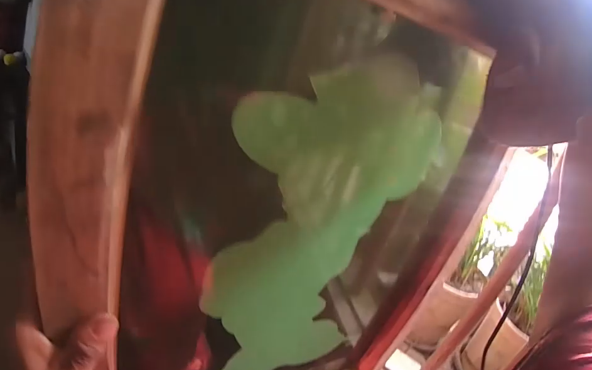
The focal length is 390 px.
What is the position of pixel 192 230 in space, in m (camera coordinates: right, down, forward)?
(-0.127, 0.058, 0.467)

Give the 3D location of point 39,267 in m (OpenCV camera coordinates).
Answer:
(-0.126, 0.044, 0.159)

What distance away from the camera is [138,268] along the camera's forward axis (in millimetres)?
395

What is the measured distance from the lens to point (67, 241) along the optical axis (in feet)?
0.528

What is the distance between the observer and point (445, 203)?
0.433 m

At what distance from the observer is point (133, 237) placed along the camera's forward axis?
1.299 feet

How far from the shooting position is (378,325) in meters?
0.513

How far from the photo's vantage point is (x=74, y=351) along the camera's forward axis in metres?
0.186

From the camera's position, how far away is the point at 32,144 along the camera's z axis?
12.9 cm

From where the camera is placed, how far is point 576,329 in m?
0.203

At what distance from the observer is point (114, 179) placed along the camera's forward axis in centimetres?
16.0

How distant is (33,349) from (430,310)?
701 millimetres

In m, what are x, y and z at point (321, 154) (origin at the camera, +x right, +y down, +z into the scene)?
(0.017, -0.020, 0.258)
